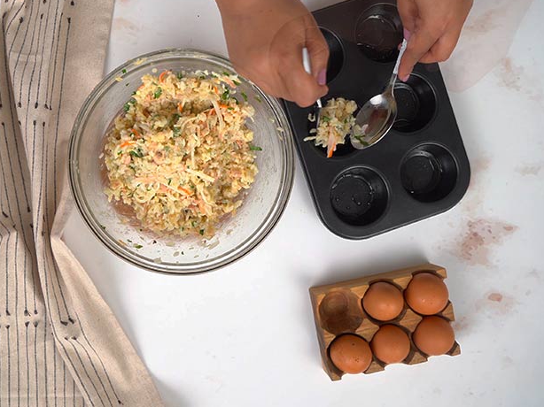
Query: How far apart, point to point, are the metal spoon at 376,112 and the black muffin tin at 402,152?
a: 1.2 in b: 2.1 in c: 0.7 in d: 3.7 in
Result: b: 2.1 in
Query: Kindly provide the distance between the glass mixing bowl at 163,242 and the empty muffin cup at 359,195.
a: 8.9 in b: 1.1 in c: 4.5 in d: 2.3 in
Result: a: 8.9 in
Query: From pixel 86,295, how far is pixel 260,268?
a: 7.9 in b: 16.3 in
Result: a: 7.9 in
